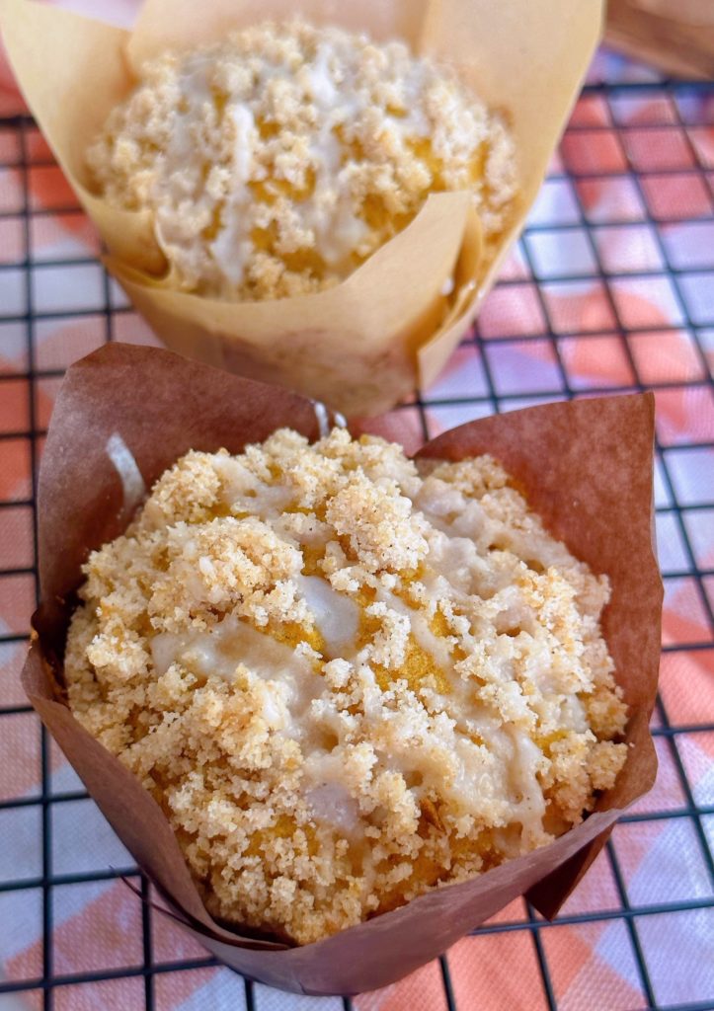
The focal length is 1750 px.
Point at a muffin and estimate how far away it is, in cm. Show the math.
Location: (344, 675)
Edges: (77, 611), (623, 744)
Span in pixels = √((623 - 77)² + (744 - 611)²) = 562 px
Actual span ≈ 7.8 cm
Distance = focal length × actual span / span in pixels = 1750 × 7.8 / 562 = 24.3 cm
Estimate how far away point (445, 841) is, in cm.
23.5
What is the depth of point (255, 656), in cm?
24.1
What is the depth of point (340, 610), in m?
0.246
